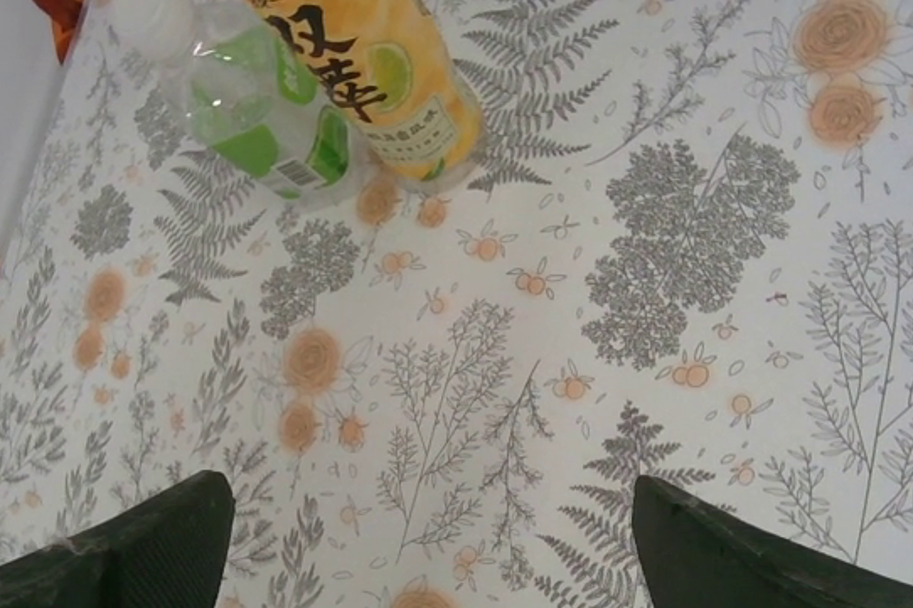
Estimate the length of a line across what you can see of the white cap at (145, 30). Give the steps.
Actual size ≈ 3.4 cm
Endpoints: (115, 30), (194, 30)
Apparent size = 194 − 115 = 79 px
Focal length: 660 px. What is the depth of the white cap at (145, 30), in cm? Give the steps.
Depth = focal length × actual size / apparent size = 660 × 3.4 / 79 = 28.4 cm
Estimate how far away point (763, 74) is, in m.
0.329
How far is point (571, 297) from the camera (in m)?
0.353
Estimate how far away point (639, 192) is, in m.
0.346
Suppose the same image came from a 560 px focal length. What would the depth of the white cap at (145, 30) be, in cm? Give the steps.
Depth = focal length × actual size / apparent size = 560 × 3.4 / 79 = 24.1 cm
